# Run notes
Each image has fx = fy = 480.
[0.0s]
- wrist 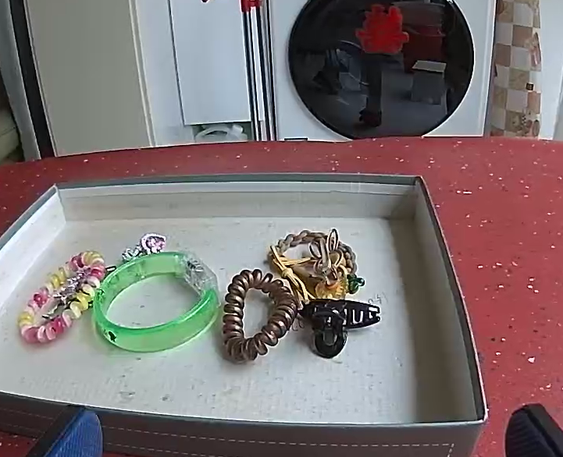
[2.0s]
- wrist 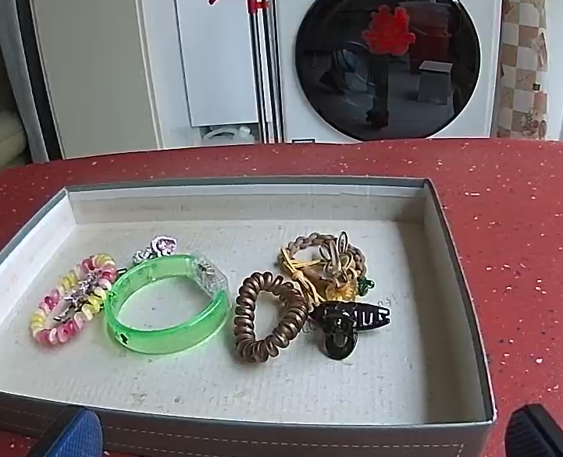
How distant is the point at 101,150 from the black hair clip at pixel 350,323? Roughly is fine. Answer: 99 cm
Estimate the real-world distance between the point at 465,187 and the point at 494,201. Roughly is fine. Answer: 3 cm
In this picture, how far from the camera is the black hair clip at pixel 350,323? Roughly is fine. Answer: 23 cm
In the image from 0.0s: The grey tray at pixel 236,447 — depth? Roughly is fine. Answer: 17 cm
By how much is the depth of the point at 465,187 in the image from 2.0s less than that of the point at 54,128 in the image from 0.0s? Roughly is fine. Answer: 65 cm
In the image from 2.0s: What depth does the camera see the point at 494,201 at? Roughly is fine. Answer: 37 cm
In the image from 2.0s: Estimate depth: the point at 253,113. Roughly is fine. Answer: 134 cm
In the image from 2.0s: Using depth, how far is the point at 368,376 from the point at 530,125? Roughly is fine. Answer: 133 cm
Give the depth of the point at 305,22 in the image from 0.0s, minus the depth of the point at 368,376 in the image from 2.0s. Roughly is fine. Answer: 93 cm
